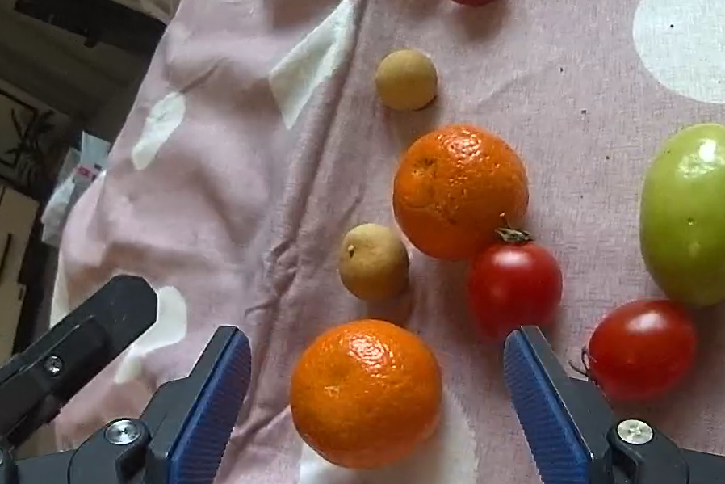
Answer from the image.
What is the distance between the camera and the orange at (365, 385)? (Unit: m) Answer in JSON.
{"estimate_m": 0.125}
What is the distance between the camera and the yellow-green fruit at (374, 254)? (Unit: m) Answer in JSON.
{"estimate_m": 0.166}
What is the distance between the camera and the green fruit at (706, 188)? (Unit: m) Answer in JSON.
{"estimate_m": 0.097}
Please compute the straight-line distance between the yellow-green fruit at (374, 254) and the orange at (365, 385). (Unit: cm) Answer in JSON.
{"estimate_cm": 5.1}
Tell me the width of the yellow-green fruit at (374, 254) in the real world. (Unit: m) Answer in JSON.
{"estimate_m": 0.024}
